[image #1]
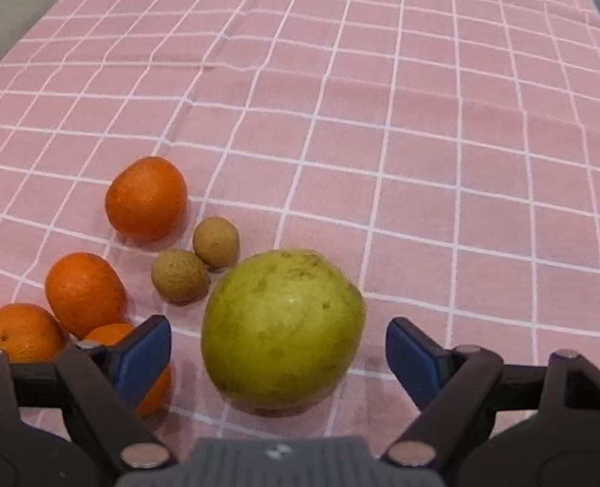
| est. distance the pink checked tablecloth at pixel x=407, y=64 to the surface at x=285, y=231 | 0.163 metres |
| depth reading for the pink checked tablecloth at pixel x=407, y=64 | 0.306 metres |
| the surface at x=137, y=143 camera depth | 0.278 metres |
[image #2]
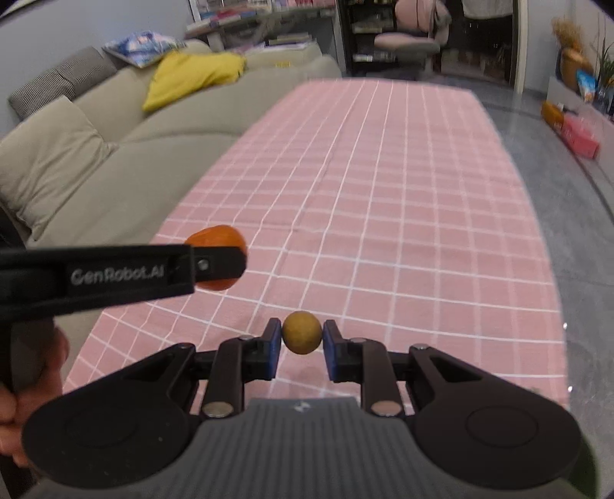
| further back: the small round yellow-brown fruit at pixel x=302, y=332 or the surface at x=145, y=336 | the surface at x=145, y=336 |
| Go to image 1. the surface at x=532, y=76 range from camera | 0.299 metres |
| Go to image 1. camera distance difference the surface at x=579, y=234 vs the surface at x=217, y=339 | 0.068 metres |
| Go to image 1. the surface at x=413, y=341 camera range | 0.116 metres |
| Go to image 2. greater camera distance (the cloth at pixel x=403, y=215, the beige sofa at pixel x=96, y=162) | the beige sofa |
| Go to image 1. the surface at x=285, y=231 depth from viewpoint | 0.241 metres |
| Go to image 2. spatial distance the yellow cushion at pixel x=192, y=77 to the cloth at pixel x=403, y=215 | 1.138 metres |
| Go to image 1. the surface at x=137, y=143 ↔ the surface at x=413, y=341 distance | 0.230 metres |
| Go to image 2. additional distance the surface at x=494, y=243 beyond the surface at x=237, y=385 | 0.238 metres |
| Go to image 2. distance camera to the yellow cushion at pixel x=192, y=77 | 0.996 metres |
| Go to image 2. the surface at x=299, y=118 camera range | 0.633 metres |
